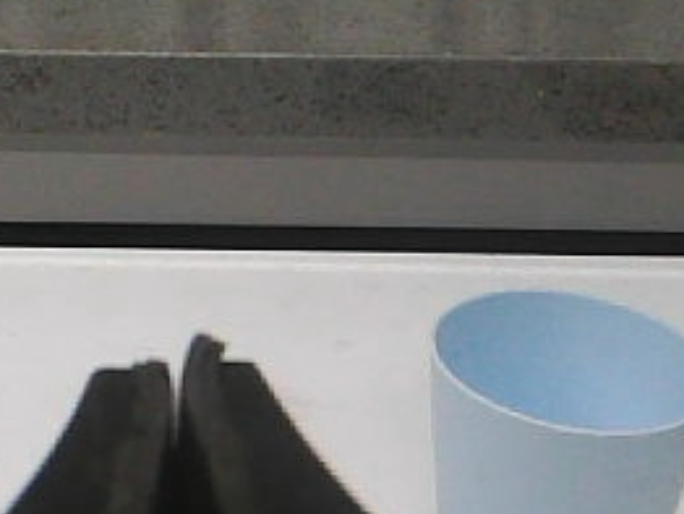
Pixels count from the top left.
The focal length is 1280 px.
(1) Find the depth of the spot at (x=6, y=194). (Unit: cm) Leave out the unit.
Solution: 57.7
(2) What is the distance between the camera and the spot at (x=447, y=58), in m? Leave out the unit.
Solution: 0.559
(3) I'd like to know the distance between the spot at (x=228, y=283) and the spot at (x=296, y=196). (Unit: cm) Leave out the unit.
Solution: 5.6
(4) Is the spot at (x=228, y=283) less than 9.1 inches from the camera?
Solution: No
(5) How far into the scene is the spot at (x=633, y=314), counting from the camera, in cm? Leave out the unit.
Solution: 39.8
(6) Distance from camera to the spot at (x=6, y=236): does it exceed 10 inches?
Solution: Yes
